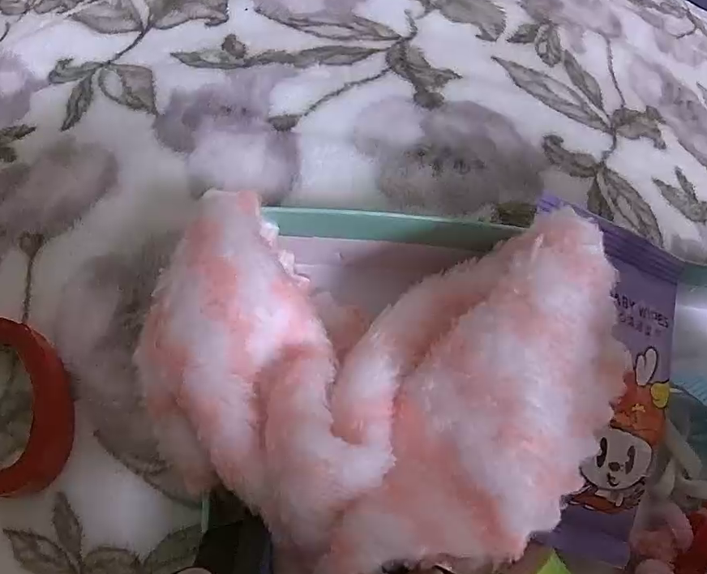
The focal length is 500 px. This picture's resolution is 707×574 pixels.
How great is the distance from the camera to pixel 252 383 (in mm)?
96

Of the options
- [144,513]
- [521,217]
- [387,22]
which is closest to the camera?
[144,513]

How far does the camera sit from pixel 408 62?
0.202 m

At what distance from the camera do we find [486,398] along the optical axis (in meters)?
0.092

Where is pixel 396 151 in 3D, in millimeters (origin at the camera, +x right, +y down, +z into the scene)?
(17, -51, 181)

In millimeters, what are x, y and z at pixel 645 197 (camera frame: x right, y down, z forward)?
(132, -44, 196)

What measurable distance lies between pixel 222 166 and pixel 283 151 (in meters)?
0.022

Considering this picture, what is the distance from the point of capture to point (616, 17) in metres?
0.248

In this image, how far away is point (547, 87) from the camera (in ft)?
0.689

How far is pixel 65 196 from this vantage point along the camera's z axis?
0.521 ft

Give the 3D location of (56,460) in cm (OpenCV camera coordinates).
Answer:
(-8.6, 4.9, 12.0)

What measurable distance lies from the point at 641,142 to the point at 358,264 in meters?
0.165

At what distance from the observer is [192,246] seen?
10.8 centimetres

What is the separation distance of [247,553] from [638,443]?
0.351ft

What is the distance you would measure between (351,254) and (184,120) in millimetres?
88

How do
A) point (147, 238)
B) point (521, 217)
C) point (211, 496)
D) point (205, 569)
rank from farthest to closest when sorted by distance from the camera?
1. point (521, 217)
2. point (147, 238)
3. point (211, 496)
4. point (205, 569)

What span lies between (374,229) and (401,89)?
0.285ft

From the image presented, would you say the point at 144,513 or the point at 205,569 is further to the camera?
the point at 144,513

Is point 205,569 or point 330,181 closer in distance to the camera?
point 205,569

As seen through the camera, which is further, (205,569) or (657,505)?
(657,505)

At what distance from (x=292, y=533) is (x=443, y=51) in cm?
20.4

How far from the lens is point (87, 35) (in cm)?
18.3

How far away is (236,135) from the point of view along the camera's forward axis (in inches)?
6.91
